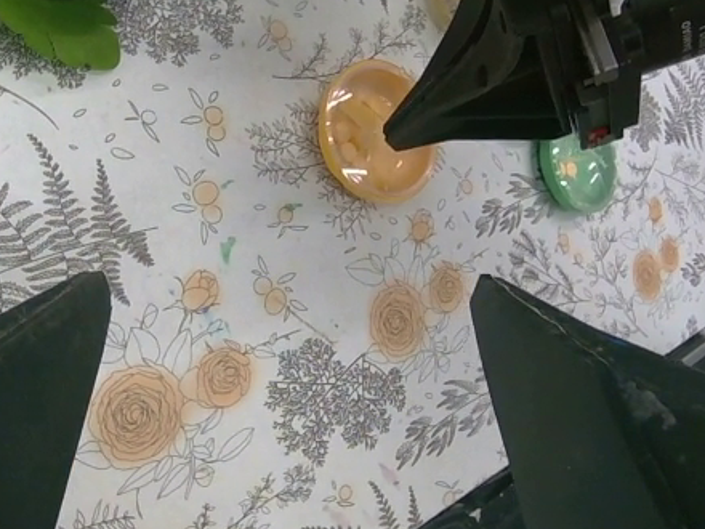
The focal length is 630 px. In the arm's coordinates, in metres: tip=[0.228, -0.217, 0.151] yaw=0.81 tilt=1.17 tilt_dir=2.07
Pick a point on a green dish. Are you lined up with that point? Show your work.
Green dish: pixel (577, 177)
Going straight down, the gripper lands at: (107, 310)
Gap right in the image ~ 0.306 m
Gap up in the image ~ 0.096 m
Image right, in the arm's axes = (cos(yaw), sin(yaw)) = (cos(0.81), sin(0.81)) = (0.689, 0.724)
Image up, in the arm's axes = (-sin(yaw), cos(yaw)) = (-0.724, 0.689)
Move = gap right * image right + gap up * image up = 0.306 * (0.689, 0.724) + 0.096 * (-0.724, 0.689) = (0.141, 0.288) m
Goal = tip + move = (0.228, -0.217) + (0.141, 0.288) = (0.369, 0.071) m
Length of the move = sqrt(0.141**2 + 0.288**2) = 0.321 m
Lined up (within 0.02 m)? 0.321 >= 0.02, so no
